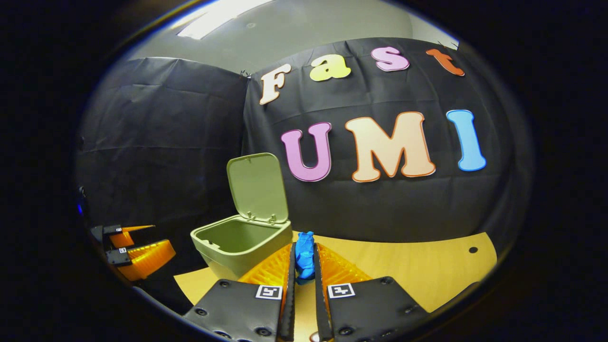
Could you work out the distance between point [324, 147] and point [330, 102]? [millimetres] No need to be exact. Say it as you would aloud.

Two hundred seventy-six millimetres

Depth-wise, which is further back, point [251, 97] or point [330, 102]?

Point [251, 97]

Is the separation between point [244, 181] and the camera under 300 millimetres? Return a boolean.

False

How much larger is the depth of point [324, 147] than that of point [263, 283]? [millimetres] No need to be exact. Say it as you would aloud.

Six hundred fifty-five millimetres

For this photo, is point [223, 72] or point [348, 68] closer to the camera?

Point [348, 68]

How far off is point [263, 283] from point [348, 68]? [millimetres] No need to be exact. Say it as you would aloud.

Nine hundred sixty-two millimetres

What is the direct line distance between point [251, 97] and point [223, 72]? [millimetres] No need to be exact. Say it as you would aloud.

Three hundred fifty-one millimetres

